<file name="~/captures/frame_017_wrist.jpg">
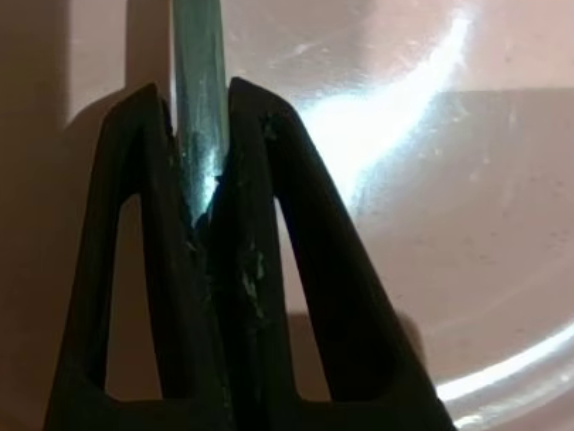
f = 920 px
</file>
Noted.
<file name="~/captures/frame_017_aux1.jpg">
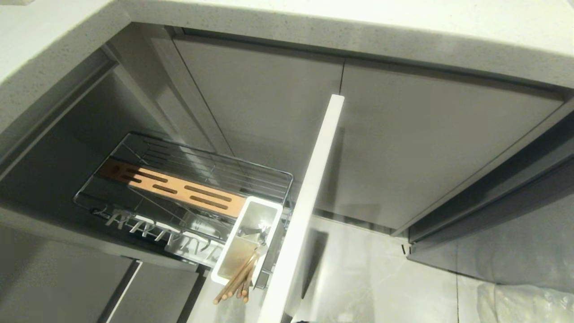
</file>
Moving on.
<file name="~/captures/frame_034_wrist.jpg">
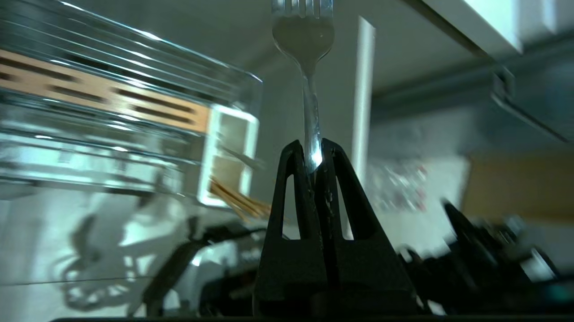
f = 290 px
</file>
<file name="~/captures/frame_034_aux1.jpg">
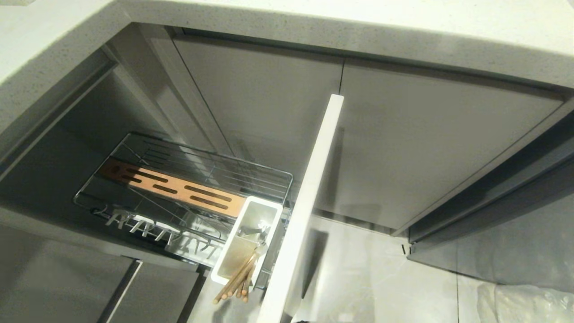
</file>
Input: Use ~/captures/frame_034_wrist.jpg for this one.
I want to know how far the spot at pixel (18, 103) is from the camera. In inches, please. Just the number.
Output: 14.2
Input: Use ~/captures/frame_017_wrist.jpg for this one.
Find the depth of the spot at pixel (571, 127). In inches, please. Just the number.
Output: 5.4
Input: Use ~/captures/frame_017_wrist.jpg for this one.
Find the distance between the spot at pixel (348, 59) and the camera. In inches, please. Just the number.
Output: 5.1
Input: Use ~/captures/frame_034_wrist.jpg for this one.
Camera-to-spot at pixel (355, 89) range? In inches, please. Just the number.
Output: 14.8
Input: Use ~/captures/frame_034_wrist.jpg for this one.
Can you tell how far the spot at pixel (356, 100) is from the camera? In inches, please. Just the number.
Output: 14.7
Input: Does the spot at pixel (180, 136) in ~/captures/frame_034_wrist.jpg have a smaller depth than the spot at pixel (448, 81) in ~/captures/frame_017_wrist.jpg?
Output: no
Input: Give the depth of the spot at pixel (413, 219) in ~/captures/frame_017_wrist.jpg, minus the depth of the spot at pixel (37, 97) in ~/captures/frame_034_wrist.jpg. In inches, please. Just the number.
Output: -8.9
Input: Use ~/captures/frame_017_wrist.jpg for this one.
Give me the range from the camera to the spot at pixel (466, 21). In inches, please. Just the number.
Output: 5.2
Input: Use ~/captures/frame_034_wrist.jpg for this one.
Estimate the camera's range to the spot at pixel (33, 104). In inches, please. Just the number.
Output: 14.7
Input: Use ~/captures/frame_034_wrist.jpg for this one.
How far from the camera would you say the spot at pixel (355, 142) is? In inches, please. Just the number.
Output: 14.3
